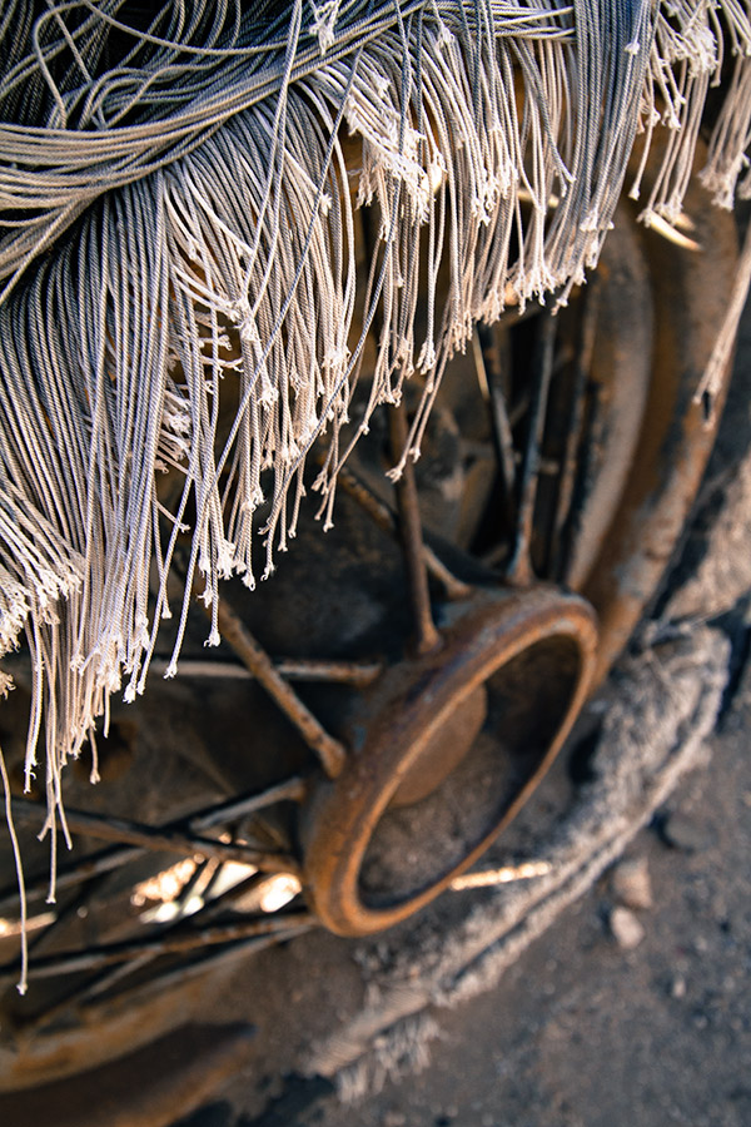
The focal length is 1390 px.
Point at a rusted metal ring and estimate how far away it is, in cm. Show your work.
Pixel: (466, 770)
Endpoints: (321, 921), (568, 595)
Size in the image = √((568 − 321)² + (921 − 595)²) = 409 px
True size ≈ 19.0 cm
Depth = focal length × true size ÷ size in the image = 1390 × 19.0 ÷ 409 = 64.6 cm
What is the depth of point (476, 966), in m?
0.767
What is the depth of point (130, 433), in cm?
44.9
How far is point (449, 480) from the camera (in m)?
0.721
